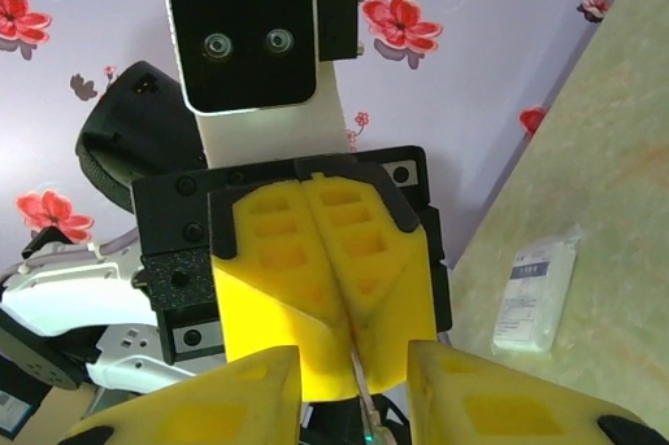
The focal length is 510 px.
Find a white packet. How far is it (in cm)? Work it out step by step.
Position in the image: (535, 291)
Edge pixels: (519, 350), (550, 239)
Apparent size = sqrt((550 - 519)**2 + (350 - 239)**2) = 115 px
Real size ~ 10.4 cm
Depth = focal length * real size / apparent size = 510 * 10.4 / 115 = 46.1 cm
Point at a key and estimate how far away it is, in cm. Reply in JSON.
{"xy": [364, 391], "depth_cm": 9.1}
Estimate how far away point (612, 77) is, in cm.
54.6
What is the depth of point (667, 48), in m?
0.476
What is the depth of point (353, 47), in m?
0.165
